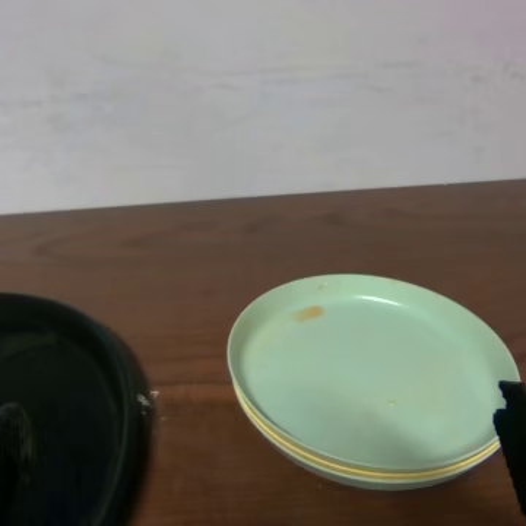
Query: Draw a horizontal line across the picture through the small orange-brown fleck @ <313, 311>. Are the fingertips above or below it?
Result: below
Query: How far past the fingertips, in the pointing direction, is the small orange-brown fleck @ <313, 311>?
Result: 10.2in
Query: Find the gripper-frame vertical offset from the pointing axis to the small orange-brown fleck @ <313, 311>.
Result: 4.9in down
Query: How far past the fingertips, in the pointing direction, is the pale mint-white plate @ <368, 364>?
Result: 8.0in
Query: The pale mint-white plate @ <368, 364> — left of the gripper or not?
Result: no
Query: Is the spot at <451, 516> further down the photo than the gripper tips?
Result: yes
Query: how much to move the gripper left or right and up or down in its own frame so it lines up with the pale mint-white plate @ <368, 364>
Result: 3.2in to the right; 5.3in down
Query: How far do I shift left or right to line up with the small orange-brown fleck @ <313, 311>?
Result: 1.8in to the right
